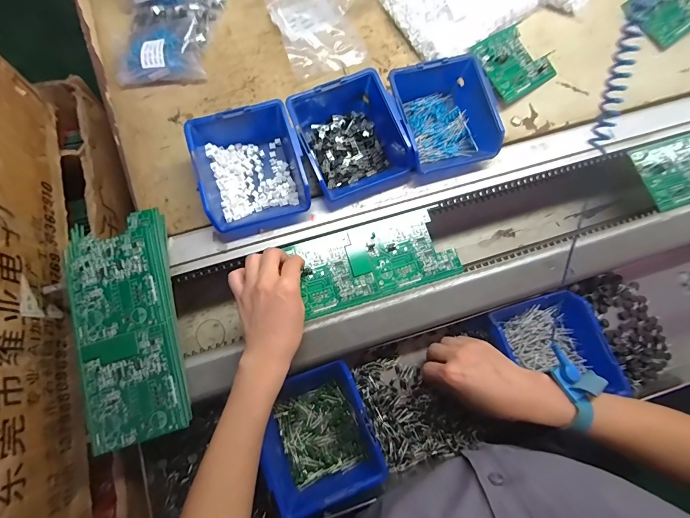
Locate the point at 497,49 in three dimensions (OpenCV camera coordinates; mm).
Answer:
(216, -297, 486)

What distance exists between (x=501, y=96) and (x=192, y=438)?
0.596 m

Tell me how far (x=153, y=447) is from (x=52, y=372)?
0.142 metres

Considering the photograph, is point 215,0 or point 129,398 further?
point 215,0

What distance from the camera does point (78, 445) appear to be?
0.404m

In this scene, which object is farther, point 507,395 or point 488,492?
point 507,395

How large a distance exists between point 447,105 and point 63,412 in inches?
23.98

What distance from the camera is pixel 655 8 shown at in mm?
509

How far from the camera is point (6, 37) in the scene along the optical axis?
1495mm

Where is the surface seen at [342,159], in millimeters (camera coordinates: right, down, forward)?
(-4, -130, 451)

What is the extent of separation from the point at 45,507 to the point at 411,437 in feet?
1.265

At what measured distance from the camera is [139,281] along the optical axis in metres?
0.376

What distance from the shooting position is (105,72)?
45.7cm

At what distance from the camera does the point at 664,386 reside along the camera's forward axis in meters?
0.440

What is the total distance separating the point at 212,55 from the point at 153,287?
32.8 cm

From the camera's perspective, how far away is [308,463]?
15.84 inches

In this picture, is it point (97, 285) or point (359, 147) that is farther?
point (359, 147)

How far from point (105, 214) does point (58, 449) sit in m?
0.305

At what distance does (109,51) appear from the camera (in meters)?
0.465

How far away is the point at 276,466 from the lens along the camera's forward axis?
38.5 cm

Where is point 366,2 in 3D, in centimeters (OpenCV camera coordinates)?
(3.1, -37.5, 50.2)

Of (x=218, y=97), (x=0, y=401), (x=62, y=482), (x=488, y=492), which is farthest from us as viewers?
(x=218, y=97)

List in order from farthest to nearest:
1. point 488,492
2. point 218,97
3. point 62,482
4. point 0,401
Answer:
point 218,97
point 62,482
point 0,401
point 488,492
